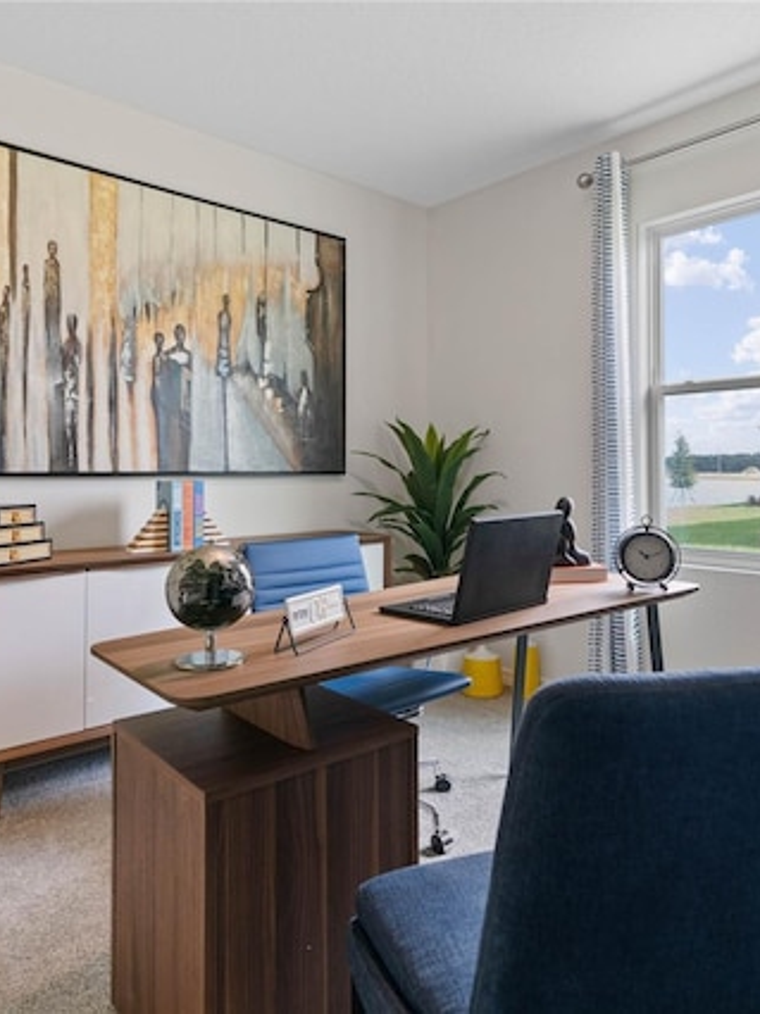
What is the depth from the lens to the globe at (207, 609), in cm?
128.8
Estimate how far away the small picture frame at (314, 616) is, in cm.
148.8
